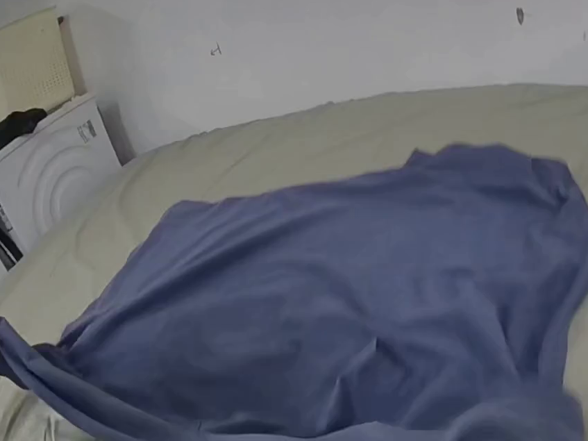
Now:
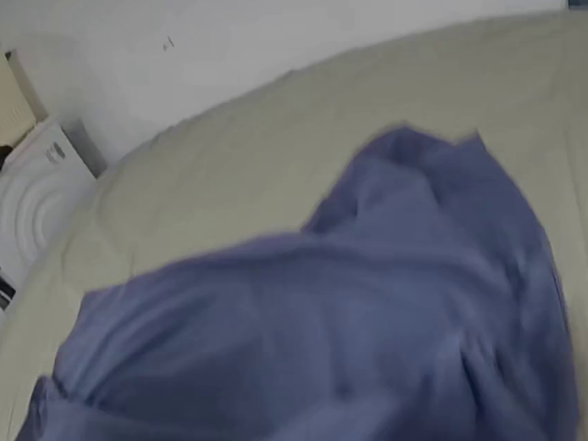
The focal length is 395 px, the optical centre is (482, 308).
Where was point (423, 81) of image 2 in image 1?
[460, 138]
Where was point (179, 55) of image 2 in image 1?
[226, 63]
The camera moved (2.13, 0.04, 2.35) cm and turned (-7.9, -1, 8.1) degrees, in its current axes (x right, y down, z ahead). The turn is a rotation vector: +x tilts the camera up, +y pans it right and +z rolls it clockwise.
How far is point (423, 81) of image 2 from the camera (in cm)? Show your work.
Same point in image 1: (460, 138)
Lens distortion: too large to triangulate
Depth by eye ≈ 56.3 cm
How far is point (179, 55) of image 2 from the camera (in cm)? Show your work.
Same point in image 1: (226, 63)
Lens distortion: too large to triangulate
Depth by eye ≈ 81.8 cm
